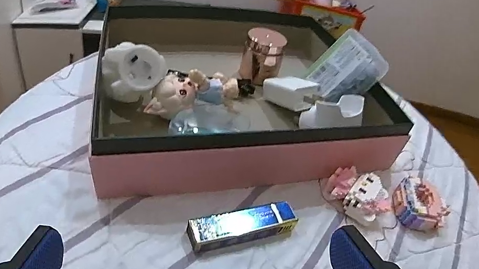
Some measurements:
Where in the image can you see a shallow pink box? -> column 248, row 164
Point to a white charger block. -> column 292, row 91
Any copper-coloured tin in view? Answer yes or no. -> yes
